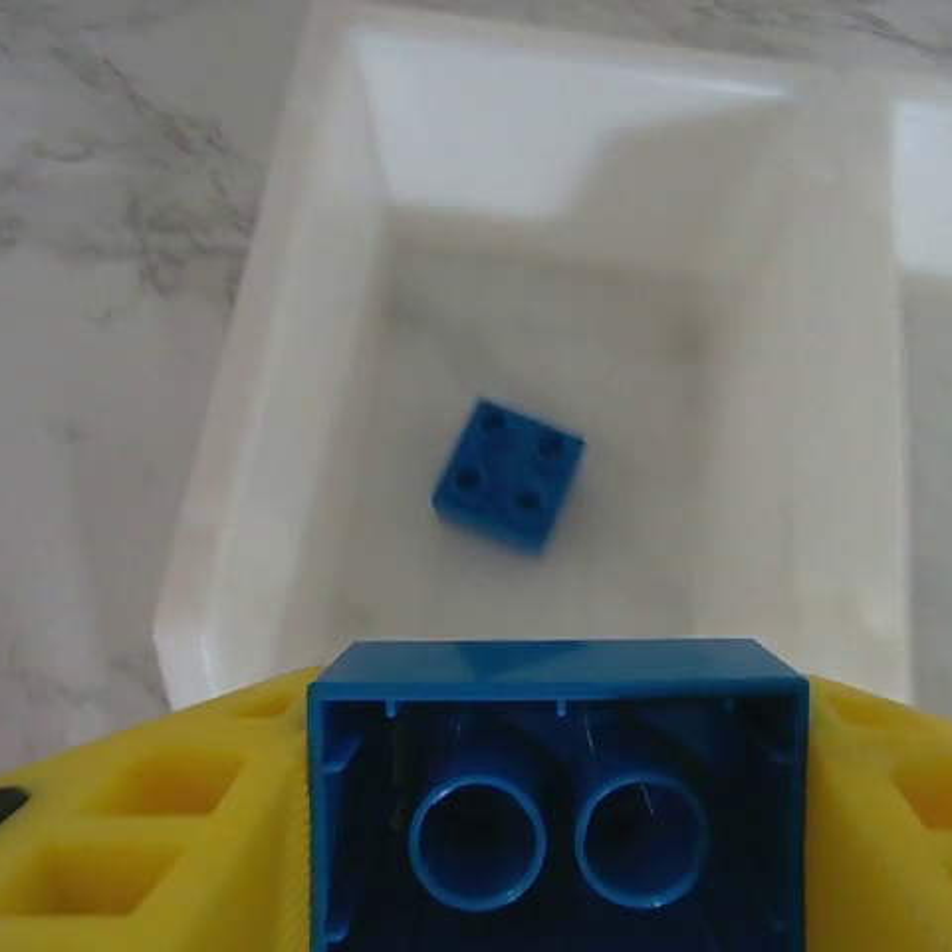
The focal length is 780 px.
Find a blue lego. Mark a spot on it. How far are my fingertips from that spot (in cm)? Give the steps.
Where the fingertips would meet: pixel (560, 714), depth ≈ 9.5 cm
Blue lego: pixel (518, 794), depth ≈ 7.0 cm
Ahead = object depth - fingertip depth = 7.0 - 9.5 = -2.5 cm
Right of the fingertips ≈ -0.4 cm
Down from the fingertips ≈ -0.1 cm
Straight-line distance = √(ahead² + right² + down²) = √((-2.5)² + (-0.4)² + (-0.1)²) = 2.5 cm
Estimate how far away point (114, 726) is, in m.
0.20
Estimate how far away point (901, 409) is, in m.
0.15
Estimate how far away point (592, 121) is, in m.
0.19
